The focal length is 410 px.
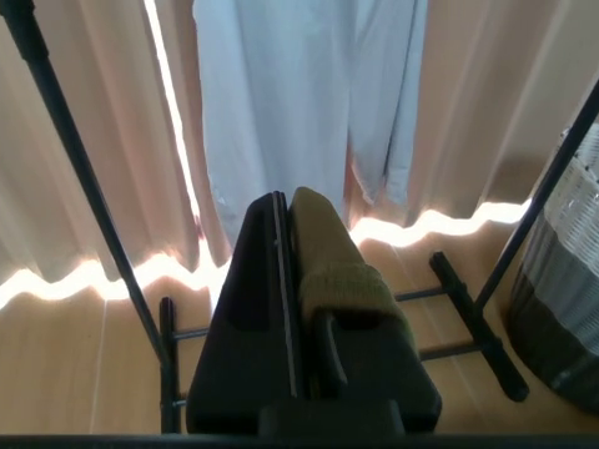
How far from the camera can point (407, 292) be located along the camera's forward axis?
3.496ft

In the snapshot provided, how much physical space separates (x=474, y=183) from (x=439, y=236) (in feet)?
0.610

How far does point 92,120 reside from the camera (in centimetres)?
76.6

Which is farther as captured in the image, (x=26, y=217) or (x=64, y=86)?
(x=26, y=217)

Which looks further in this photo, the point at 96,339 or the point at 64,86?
the point at 96,339

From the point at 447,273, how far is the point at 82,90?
0.946 m

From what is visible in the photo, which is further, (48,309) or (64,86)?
(48,309)

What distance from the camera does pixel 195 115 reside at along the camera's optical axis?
781 millimetres

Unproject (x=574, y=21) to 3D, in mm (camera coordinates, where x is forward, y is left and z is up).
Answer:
(828, -522, 388)

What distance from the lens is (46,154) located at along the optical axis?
0.795 m

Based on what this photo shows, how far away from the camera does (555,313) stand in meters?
0.834

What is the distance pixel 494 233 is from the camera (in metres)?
1.215

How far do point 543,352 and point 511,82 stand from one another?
22.20 inches

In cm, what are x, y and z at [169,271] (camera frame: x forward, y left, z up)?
(108.8, 36.1, -12.9)

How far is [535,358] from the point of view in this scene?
900mm

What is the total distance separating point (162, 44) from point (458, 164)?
0.727 meters

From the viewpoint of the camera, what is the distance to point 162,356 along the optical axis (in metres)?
0.844

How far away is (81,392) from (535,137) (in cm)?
121.4

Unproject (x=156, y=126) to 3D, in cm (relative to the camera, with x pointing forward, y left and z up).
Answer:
(79.5, 29.0, 19.9)

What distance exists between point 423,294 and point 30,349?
989 mm

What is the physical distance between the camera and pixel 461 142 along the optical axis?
98.0 centimetres
